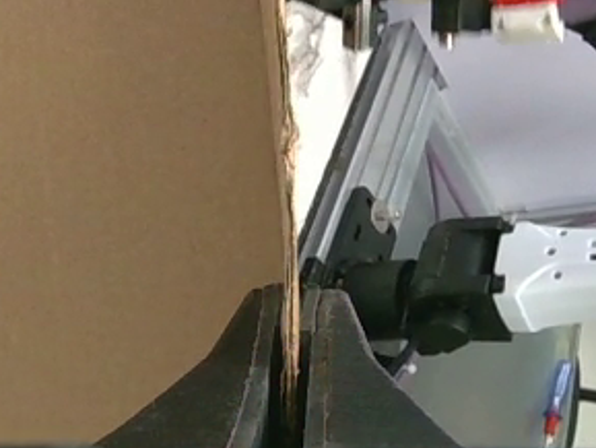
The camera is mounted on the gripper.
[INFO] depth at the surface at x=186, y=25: 16.0 centimeters
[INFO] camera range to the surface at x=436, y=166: 82.3 centimeters
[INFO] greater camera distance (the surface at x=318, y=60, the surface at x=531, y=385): The surface at x=531, y=385
